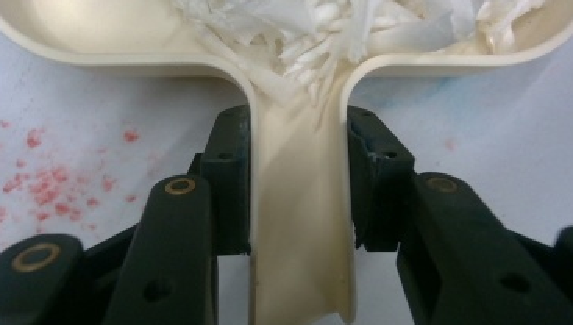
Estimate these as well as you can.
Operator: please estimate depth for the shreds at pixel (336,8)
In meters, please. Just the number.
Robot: 0.094
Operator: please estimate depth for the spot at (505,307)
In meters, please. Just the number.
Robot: 0.048
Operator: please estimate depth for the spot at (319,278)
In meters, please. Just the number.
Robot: 0.091
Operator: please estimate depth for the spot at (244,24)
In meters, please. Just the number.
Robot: 0.094
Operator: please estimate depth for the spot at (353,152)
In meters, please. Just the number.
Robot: 0.087
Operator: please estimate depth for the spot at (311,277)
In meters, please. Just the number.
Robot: 0.091
